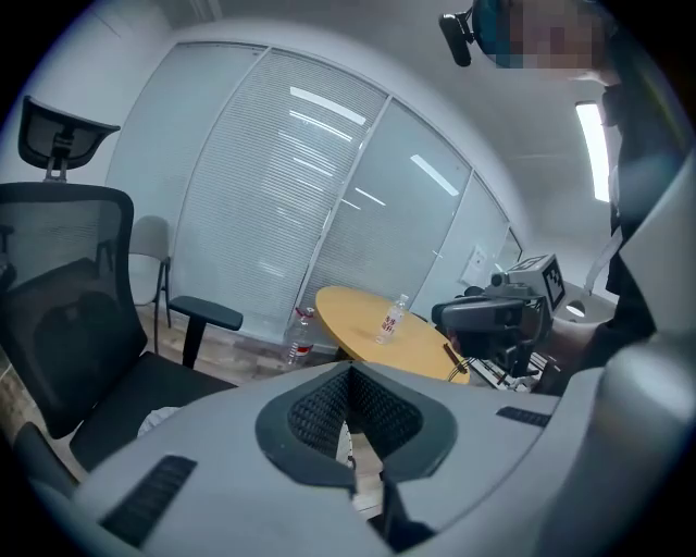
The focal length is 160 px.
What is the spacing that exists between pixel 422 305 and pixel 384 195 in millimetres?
1142

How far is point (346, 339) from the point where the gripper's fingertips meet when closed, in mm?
506

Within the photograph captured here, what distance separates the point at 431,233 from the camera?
55.23 inches

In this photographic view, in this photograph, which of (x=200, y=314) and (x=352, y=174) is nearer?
(x=200, y=314)

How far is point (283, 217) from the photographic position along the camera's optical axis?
3.576 ft

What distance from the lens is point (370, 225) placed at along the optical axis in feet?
4.105

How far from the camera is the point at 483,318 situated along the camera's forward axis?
5.75 inches

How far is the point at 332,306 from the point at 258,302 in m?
0.776

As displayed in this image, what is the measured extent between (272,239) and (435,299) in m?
1.673

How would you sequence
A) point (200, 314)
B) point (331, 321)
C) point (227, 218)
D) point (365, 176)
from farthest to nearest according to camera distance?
point (365, 176)
point (227, 218)
point (331, 321)
point (200, 314)

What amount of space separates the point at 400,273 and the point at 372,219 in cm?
54.9

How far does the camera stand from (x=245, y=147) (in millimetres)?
851

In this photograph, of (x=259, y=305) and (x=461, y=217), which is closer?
(x=259, y=305)

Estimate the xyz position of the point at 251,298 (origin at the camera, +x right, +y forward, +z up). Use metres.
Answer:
(-0.782, 1.212, -0.140)

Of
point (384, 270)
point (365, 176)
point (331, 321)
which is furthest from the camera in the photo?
point (384, 270)

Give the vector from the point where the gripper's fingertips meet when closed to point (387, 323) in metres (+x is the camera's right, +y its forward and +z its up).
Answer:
(0.147, 0.527, -0.116)

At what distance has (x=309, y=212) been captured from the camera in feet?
3.699

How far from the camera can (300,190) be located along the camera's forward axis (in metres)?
1.063

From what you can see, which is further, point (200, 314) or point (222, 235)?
point (222, 235)

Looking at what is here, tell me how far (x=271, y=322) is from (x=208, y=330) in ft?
1.810

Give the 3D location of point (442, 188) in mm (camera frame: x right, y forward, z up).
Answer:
(866, 1292, 862)

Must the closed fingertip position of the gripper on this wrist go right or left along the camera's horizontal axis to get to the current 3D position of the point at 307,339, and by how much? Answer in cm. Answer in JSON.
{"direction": "left", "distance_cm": 32.6}

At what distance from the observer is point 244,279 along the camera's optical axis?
1.149 metres

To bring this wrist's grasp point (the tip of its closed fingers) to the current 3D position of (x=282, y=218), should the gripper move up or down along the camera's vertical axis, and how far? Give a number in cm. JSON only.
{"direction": "up", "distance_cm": 50.8}

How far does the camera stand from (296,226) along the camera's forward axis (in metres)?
1.137

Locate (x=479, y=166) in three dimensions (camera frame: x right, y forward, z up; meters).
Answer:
(1.405, 1.284, 1.237)

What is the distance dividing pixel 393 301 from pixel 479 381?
7.793ft
